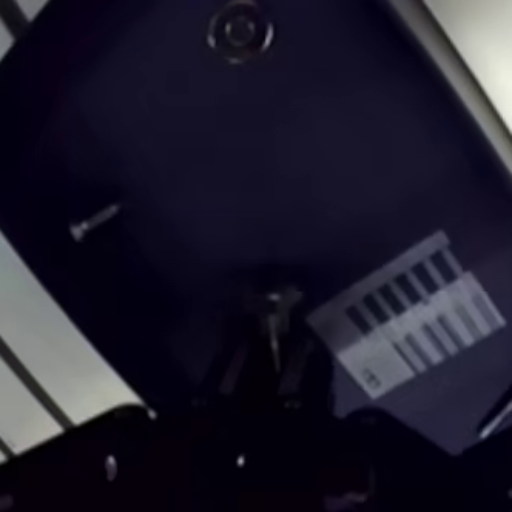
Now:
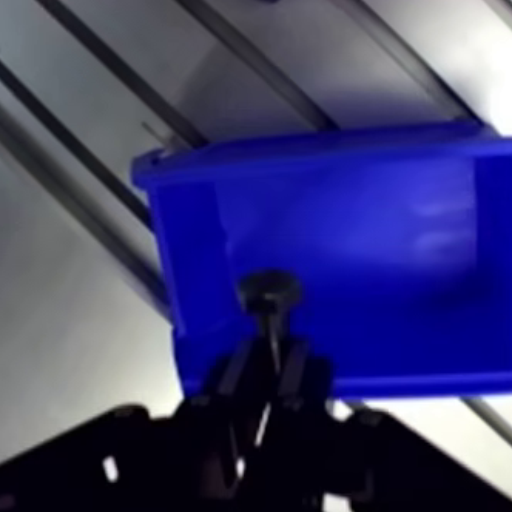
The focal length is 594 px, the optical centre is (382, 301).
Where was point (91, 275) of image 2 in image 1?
out of view
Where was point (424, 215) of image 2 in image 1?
out of view
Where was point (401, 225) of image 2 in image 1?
out of view
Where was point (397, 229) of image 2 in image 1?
out of view
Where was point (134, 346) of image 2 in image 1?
out of view
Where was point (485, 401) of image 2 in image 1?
out of view
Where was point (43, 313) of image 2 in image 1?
out of view
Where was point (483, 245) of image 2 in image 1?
out of view
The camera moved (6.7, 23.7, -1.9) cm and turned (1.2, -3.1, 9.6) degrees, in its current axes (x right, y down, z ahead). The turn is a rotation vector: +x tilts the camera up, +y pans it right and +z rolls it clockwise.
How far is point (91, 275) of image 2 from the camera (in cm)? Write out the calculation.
Match in image 1: out of view, so can't triangulate
Depth ≈ 29.6 cm
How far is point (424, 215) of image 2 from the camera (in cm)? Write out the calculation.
Match in image 1: out of view, so can't triangulate
Depth ≈ 28.2 cm
